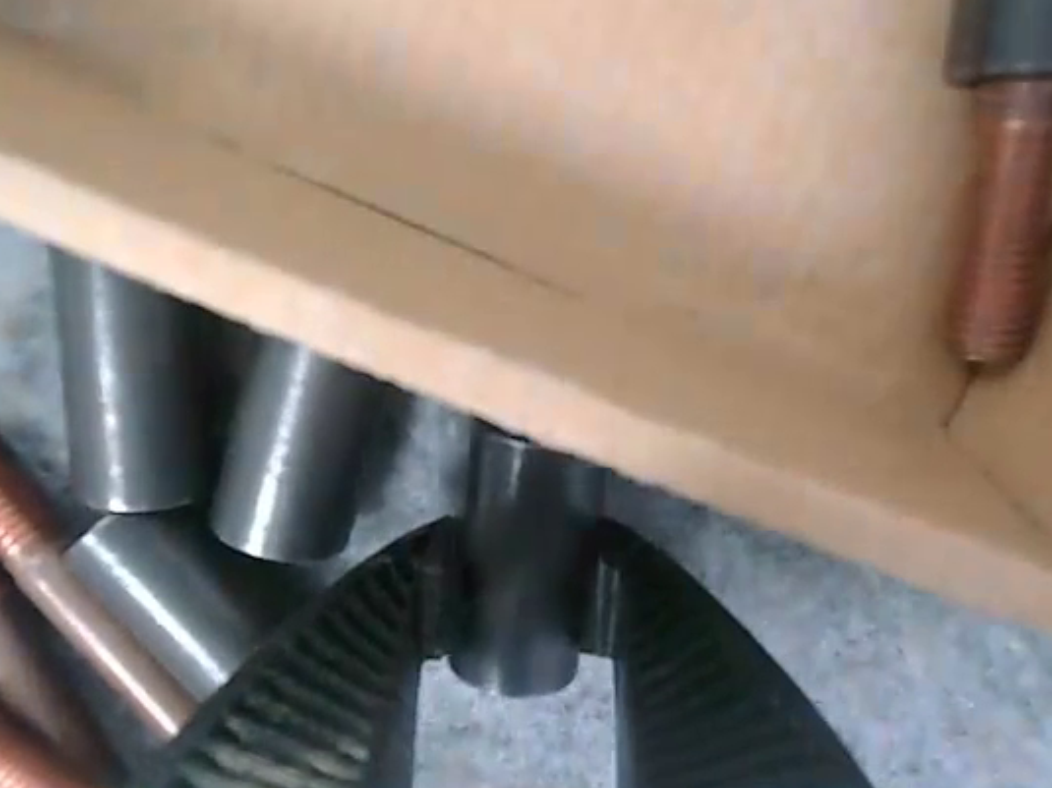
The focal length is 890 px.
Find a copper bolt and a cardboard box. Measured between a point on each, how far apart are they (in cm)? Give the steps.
Copper bolt: pixel (1021, 114), depth: about 10.5 cm
Cardboard box: pixel (618, 193), depth: about 12.2 cm
Difference in the image plane: about 4.6 cm
Depth difference = 12.2 - 10.5 = 1.7 cm
Distance = sqrt(difference in the image plane^2 + depth difference^2) = sqrt(4.6^2 + 1.7^2) = 4.9 cm
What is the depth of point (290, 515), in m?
0.118
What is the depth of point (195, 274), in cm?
7.8
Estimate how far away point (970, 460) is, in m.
0.116
